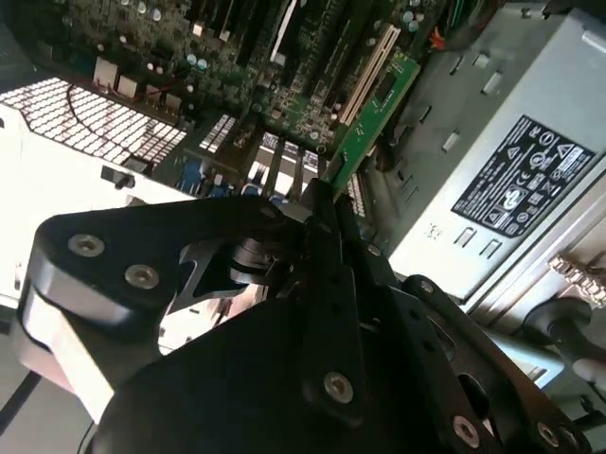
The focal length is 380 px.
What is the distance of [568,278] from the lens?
432mm

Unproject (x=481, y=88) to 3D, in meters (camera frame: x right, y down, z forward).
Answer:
(0.106, -0.080, 0.219)

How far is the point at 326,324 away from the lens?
7.8 cm

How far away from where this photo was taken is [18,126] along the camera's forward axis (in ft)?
0.711

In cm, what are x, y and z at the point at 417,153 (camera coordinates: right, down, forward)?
(8.3, -5.1, 27.0)

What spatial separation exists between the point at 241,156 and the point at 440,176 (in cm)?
14.1

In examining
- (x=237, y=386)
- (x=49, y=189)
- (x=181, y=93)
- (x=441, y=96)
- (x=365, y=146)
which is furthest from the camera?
(x=49, y=189)

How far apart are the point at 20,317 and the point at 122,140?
0.213 m

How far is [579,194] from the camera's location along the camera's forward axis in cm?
21.2

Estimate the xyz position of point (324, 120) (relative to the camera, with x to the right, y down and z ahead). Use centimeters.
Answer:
(2.1, -9.6, 34.6)

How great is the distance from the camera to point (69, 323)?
0.225 feet

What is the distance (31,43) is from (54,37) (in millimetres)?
21

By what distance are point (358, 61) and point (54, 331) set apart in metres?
0.306

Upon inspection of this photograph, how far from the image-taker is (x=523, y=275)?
0.452 meters

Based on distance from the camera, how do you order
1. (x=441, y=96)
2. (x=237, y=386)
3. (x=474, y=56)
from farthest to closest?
(x=441, y=96) > (x=474, y=56) > (x=237, y=386)

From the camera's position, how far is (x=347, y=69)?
1.049 ft

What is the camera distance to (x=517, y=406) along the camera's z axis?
0.086 metres

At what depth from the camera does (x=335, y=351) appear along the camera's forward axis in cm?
7.2

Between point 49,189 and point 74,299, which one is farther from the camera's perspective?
point 49,189

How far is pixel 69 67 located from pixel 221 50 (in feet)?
0.424

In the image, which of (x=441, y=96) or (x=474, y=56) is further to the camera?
(x=441, y=96)

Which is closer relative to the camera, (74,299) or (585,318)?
(74,299)

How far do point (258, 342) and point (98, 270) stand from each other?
33 millimetres
